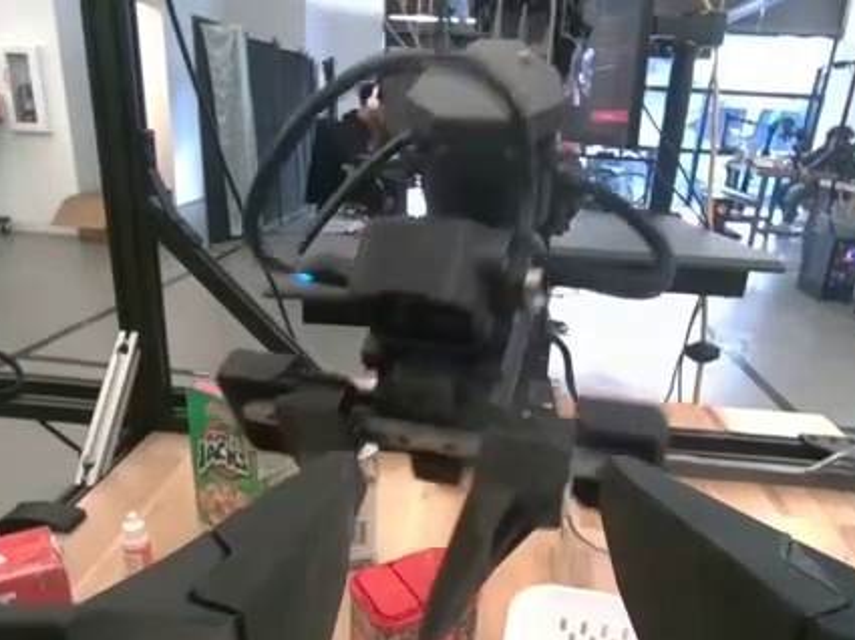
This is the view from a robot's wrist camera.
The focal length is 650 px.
Operator: Does the tiny bottle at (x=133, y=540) have to shift right or left so it's in the horizontal middle of the photo?
Robot: right
Operator: To avoid a collision with the red packet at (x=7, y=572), should the gripper sidestep left or right?
Robot: right
Operator: In this wrist-camera image, is the red packet closer to the camera than the tiny bottle or farther from it?
Robot: closer
